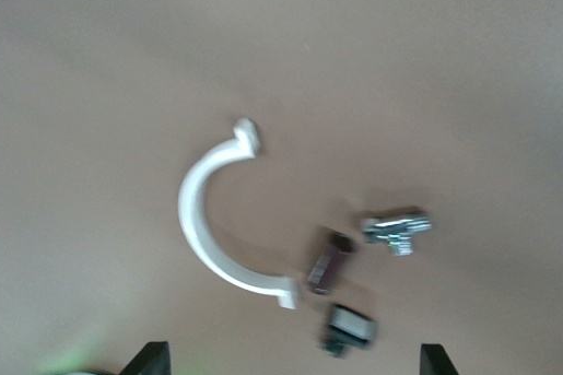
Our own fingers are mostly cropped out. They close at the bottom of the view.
Q: Determine if the end effector, advanced 20 inches along its pointing direction, would still be short of the white curved clip.
A) No
B) Yes
A: A
Q: Is the target, the white curved clip, left or right of where the fingers are?
A) right
B) left
A: B
